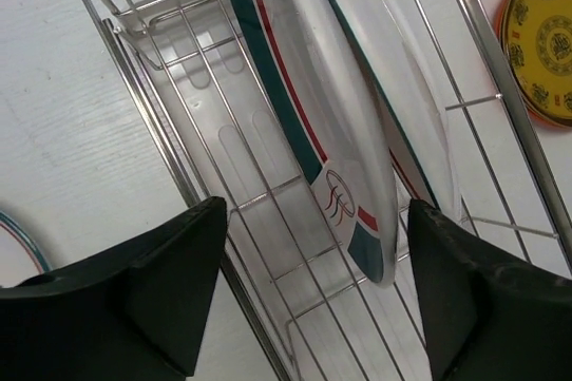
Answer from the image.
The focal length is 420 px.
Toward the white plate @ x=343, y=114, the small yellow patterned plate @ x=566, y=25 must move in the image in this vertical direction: down.
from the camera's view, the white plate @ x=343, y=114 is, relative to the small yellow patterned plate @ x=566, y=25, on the left.
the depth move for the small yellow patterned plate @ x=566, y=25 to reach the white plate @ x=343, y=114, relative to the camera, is closer
